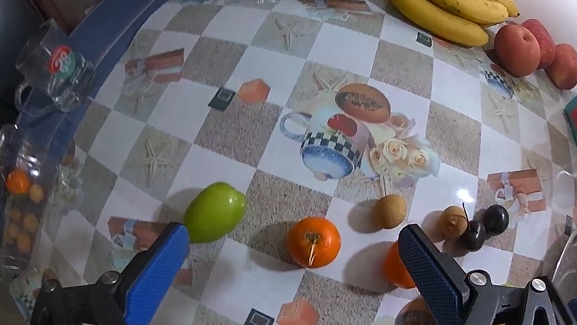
Would a 20 millimeters slot accommodate the orange at [313, 240] widthwise? True or false?
=> false
How far back from the lens is the green fruit at [215, 212] in millimetres?
=> 163 millimeters
